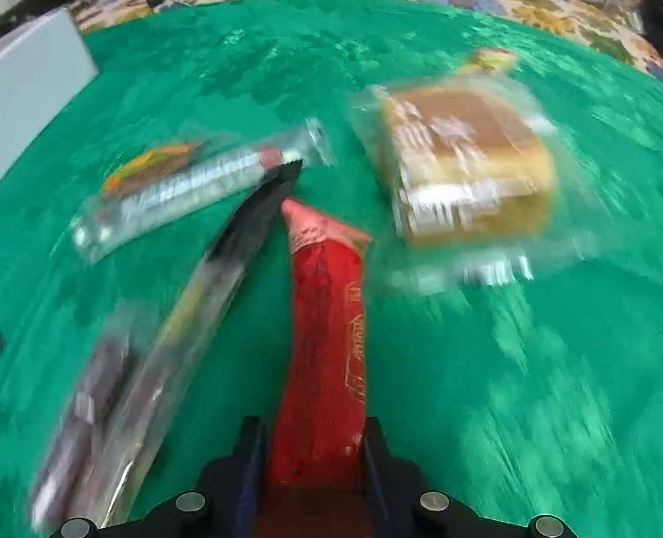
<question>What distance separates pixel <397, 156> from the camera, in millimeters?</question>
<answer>152 millimeters</answer>
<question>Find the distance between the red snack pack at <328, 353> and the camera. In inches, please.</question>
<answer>4.3 inches</answer>
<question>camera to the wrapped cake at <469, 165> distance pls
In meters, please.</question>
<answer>0.136 meters</answer>
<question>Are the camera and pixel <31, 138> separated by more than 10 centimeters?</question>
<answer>yes</answer>
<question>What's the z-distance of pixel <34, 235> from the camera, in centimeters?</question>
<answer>20.8 centimeters</answer>
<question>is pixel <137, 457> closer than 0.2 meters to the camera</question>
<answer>yes</answer>
